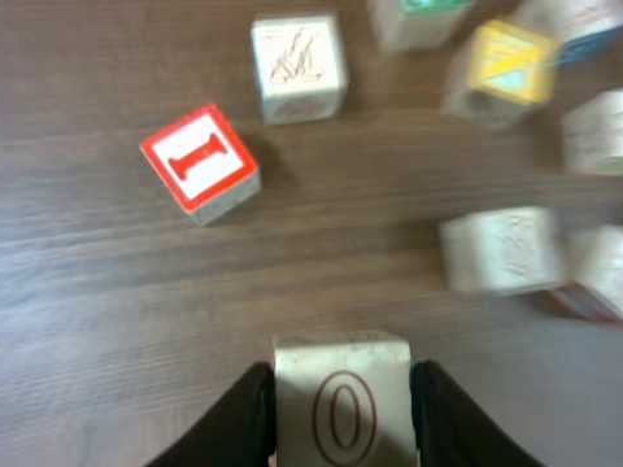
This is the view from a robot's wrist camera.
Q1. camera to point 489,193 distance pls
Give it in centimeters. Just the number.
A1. 19.0

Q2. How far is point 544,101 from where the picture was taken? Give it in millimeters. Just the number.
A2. 199

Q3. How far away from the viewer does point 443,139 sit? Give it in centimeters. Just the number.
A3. 19.2

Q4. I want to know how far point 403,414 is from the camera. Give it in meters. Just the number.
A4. 0.087

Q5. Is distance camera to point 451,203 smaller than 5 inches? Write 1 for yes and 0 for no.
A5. 0

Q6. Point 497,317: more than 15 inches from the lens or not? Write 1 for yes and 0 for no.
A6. 0

